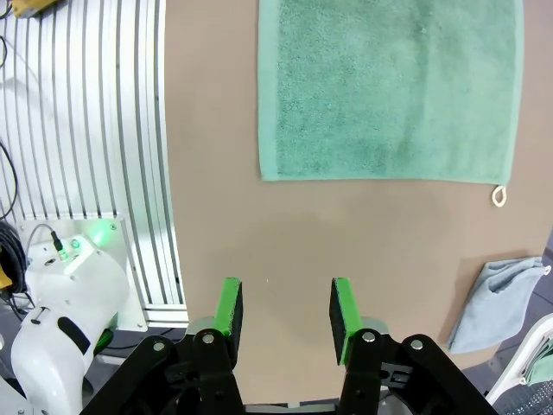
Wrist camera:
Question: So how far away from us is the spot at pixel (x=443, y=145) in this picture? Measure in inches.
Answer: About 12.6 in.

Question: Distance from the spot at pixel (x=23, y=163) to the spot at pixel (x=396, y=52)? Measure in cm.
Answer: About 58.2 cm.

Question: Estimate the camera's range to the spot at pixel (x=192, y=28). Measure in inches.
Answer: About 10.0 in.

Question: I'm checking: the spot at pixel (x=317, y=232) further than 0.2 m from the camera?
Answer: Yes.

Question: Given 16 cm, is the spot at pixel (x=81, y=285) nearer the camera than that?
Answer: No.

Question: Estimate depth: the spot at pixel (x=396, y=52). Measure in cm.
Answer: About 27.8 cm.

